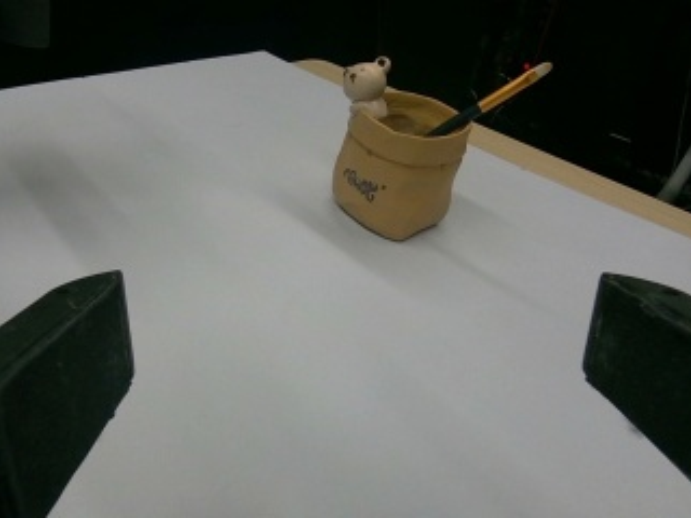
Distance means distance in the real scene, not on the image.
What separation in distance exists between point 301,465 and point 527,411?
0.110 metres

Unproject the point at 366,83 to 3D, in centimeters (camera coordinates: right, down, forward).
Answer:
(1.2, -10.7, 28.6)

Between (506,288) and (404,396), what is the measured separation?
0.364 feet

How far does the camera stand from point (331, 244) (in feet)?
1.023

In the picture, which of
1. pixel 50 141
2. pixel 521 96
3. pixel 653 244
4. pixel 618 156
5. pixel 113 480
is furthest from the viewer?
pixel 521 96

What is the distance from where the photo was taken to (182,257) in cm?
28.5

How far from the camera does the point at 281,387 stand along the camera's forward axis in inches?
8.67

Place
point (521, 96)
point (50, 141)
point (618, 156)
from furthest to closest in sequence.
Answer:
point (521, 96), point (618, 156), point (50, 141)

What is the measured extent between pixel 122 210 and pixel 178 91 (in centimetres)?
23.1

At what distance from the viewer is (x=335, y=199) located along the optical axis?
0.347m

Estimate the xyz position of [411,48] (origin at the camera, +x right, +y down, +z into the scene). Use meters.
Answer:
(0.225, -0.725, 1.626)

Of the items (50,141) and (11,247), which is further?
(50,141)

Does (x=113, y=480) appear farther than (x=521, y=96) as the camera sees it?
No

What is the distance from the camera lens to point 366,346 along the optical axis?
0.246 metres

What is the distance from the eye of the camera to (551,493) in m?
0.196

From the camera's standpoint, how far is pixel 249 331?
245 mm

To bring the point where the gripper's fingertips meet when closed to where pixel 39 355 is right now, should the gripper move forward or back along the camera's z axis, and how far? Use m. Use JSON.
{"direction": "back", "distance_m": 0.054}

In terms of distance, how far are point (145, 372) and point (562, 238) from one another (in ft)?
0.954

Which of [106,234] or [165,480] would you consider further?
[106,234]

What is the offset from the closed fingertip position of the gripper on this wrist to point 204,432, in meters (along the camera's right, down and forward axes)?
(-0.062, 0.068, 0.085)

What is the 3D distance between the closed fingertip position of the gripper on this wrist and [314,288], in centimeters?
16.5

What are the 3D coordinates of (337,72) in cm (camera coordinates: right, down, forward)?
(-1.1, -26.5, 66.4)

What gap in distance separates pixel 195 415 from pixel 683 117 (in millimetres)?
1826

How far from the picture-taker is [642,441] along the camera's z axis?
8.68 inches

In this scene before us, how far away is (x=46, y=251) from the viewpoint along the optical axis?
0.275 meters

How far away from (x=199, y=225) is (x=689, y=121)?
1.734 meters

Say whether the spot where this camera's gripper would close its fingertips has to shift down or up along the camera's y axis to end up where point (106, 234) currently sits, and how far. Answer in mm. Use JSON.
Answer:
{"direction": "up", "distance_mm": 22}
